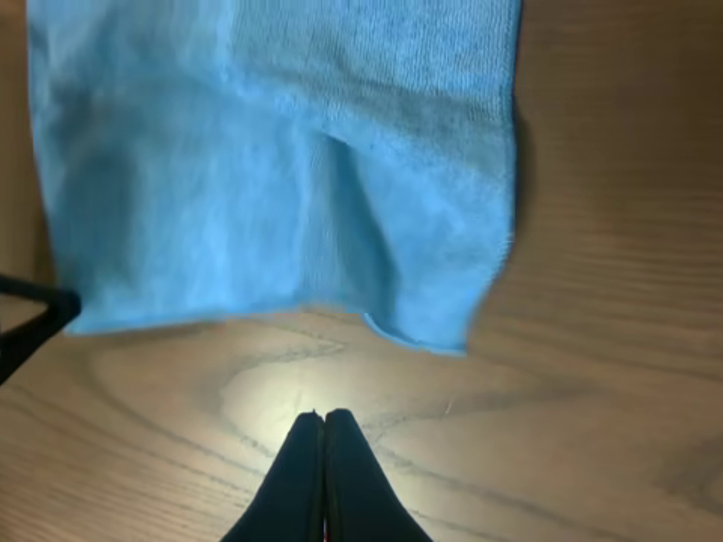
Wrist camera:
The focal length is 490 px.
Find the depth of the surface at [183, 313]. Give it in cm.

It's roughly 28.0 centimeters from the lens.

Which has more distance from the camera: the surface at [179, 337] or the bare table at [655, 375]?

Probably the surface at [179, 337].

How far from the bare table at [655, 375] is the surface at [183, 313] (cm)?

24.0 centimeters

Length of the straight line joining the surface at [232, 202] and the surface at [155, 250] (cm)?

Roughly 5.8 centimeters.

